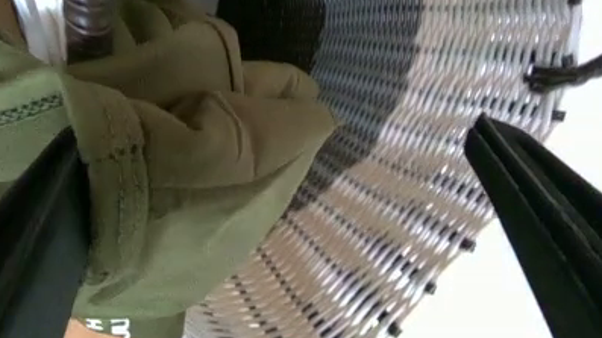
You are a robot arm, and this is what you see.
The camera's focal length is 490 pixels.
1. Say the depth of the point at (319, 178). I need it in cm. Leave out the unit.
46.0
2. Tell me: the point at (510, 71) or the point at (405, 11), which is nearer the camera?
point at (510, 71)
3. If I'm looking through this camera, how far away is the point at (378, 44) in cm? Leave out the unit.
49.4
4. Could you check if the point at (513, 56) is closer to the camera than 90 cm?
Yes
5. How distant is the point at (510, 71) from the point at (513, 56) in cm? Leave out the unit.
1.2
